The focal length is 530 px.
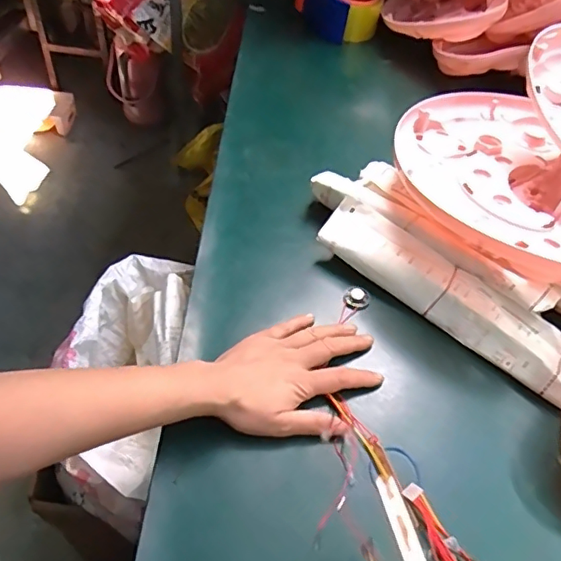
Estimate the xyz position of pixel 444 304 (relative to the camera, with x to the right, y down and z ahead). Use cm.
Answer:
(16.9, 2.5, 56.0)

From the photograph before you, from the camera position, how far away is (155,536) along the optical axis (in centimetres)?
42.3

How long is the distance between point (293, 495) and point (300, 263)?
260 mm

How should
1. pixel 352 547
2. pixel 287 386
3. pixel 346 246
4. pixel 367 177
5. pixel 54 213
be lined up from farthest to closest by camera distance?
pixel 54 213 → pixel 367 177 → pixel 346 246 → pixel 287 386 → pixel 352 547

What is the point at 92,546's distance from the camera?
1073 mm

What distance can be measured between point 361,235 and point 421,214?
0.07 meters

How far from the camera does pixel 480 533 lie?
459mm

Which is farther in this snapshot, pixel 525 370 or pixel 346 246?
pixel 346 246

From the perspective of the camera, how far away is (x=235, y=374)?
47.4 centimetres

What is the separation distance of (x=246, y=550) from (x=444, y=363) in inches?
10.74

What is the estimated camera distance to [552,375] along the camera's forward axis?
0.52 metres

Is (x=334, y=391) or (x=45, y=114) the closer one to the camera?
(x=334, y=391)

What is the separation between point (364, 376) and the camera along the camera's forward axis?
51.3 cm

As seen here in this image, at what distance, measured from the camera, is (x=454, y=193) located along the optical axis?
579mm

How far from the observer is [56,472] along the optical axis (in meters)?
0.78

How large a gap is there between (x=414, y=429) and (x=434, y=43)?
2.178 ft

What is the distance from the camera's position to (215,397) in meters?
0.45

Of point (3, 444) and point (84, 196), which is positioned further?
point (84, 196)

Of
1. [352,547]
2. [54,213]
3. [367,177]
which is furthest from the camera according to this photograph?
[54,213]

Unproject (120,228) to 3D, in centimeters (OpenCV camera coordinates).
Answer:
(-54.5, -17.5, 179.2)

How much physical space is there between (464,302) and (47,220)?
1522 millimetres

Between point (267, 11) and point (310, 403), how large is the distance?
2.714 ft

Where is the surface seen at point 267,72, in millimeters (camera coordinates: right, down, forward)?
(-23, -350, 896)
